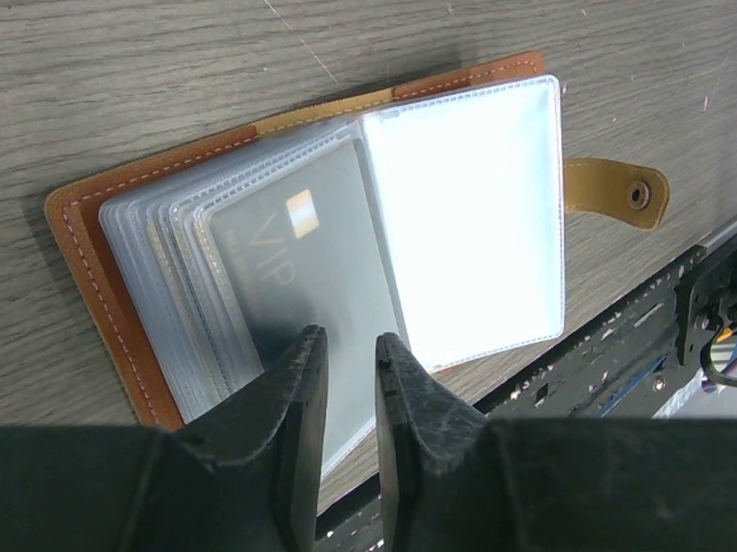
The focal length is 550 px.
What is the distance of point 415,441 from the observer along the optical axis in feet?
0.227

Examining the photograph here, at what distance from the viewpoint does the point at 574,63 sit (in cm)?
24.1

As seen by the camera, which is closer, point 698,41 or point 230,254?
point 230,254

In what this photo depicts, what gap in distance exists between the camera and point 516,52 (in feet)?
0.703

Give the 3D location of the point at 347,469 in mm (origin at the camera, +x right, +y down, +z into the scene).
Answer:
(-8, 74, 208)

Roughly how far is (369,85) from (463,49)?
4.5 cm

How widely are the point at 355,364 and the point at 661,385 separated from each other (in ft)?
1.013

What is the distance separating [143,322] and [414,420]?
8.1 cm

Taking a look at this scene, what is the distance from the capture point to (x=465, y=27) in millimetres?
194

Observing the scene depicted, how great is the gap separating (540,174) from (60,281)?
138 mm

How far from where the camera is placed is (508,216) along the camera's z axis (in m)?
0.176

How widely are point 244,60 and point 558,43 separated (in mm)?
148

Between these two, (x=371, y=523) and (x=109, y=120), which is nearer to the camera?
(x=109, y=120)

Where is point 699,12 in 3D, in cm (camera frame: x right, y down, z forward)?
(18.5, -14.8, 30.6)

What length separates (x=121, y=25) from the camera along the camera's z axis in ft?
0.406

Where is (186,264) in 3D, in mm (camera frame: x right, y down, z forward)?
(-41, -3, 122)

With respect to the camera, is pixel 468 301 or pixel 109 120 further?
pixel 468 301

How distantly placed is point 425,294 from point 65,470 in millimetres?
155

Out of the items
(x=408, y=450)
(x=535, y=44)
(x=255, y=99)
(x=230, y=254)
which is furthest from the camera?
(x=535, y=44)

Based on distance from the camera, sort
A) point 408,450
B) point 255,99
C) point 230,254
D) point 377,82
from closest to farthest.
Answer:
point 408,450, point 230,254, point 255,99, point 377,82

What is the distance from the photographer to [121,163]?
0.131m

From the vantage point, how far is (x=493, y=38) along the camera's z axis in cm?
20.4

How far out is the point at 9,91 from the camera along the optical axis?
11.3cm
